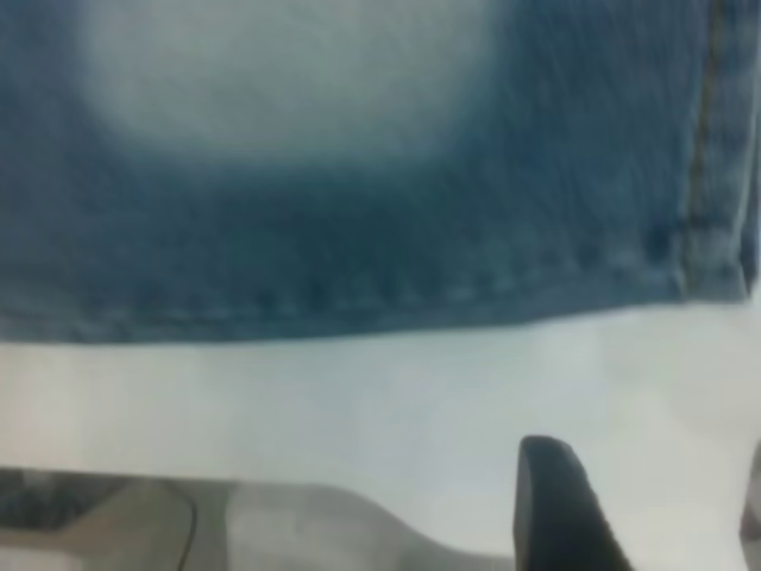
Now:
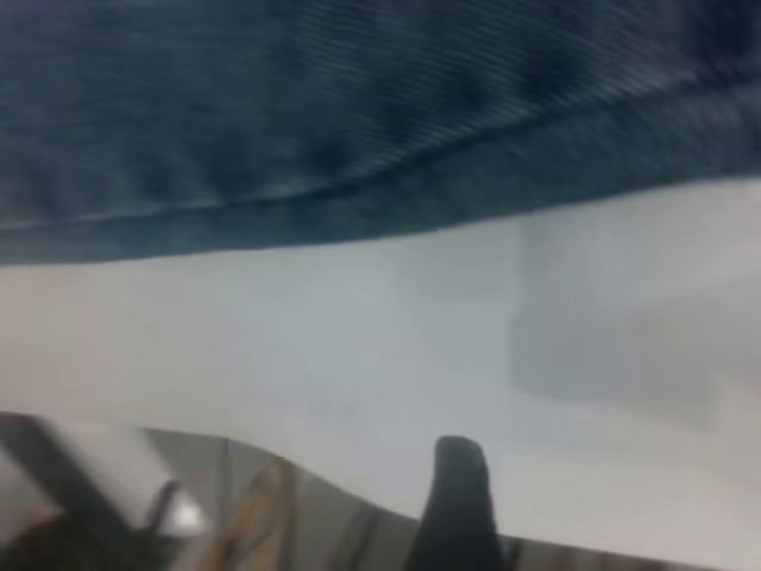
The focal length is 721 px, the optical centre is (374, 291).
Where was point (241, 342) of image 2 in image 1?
[372, 408]
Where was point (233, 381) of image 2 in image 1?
[354, 440]
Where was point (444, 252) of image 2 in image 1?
[518, 349]
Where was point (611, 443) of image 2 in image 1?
[600, 478]
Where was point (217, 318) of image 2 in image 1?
[360, 390]
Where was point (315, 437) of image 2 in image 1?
[402, 486]
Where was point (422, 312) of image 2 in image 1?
[498, 387]
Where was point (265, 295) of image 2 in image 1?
[400, 374]
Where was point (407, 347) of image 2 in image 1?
[483, 412]
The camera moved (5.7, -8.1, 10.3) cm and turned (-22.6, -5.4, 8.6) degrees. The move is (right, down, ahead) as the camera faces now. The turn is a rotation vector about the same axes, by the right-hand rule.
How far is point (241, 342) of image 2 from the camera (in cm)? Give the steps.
In image 1: (372, 408)
Lens distortion: small
With the camera's turn undone = (372, 408) rotated by (22.6, 5.4, -8.6) degrees = (437, 114)
Parallax in y = 114 − 342 = -228 px
Pixels from centre = 114 − 291 = -177 px
Depth = (focal length × move down − pixels from centre × move ahead) ÷ parallax = (721 × (-8.1) − (-177) × 10.3) ÷ (-228) = (-5840.1 − (-1823.1)) ÷ (-228) = -4017 ÷ (-228) = 17.6 cm
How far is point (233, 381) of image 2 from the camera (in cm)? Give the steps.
In image 1: (354, 440)
Lens distortion: small
With the camera's turn undone = (354, 440) rotated by (22.6, 5.4, -8.6) degrees = (424, 149)
Parallax in y = 149 − 381 = -232 px
Pixels from centre = 149 − 291 = -142 px
Depth = (focal length × move down − pixels from centre × move ahead) ÷ parallax = (721 × (-8.1) − (-142) × 10.3) ÷ (-232) = (-5840.1 − (-1462.6)) ÷ (-232) = -4377.5 ÷ (-232) = 18.9 cm
